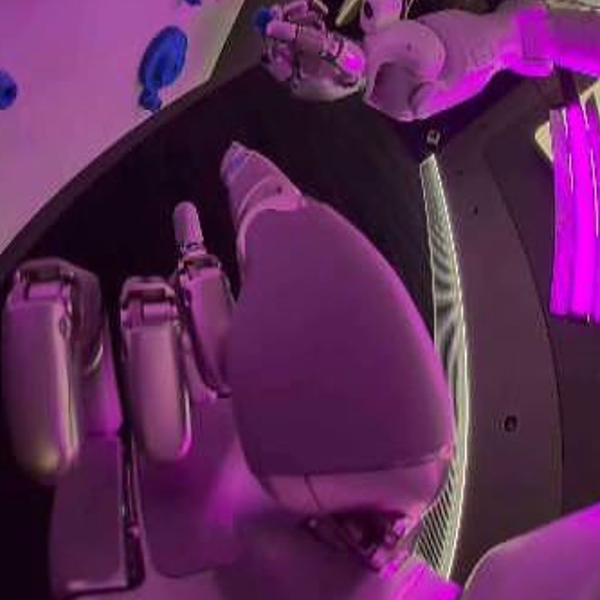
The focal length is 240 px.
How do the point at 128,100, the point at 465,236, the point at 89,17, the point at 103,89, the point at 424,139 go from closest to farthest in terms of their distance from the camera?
the point at 89,17 → the point at 103,89 → the point at 128,100 → the point at 465,236 → the point at 424,139

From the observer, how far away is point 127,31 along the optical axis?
101 millimetres

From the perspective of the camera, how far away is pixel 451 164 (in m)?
2.10

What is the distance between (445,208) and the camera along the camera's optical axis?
6.305 ft

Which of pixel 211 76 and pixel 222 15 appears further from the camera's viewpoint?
pixel 211 76

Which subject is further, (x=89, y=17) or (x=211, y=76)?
(x=211, y=76)

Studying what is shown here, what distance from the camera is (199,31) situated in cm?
18.5

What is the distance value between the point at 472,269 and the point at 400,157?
3.644 ft

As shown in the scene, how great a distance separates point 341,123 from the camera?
1.53m

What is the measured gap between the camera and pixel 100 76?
4.25 inches

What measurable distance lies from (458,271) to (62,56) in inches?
78.93

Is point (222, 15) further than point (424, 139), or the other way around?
point (424, 139)

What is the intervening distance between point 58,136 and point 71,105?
2.4 centimetres

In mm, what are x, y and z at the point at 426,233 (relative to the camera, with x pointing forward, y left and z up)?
(1962, -1117, 427)

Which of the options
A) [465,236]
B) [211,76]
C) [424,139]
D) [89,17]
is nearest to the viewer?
[89,17]

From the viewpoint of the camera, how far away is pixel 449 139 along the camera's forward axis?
2266mm

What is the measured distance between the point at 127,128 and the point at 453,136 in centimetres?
312.3

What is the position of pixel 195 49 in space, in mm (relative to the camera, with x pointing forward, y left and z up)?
(207, 119, 243)

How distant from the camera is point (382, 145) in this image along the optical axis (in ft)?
6.20

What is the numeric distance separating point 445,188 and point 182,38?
2.48 m

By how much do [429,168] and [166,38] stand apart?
2814 millimetres

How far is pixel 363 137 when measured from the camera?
167.9 cm

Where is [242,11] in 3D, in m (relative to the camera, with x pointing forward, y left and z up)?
(0.228, 0.066, 0.318)
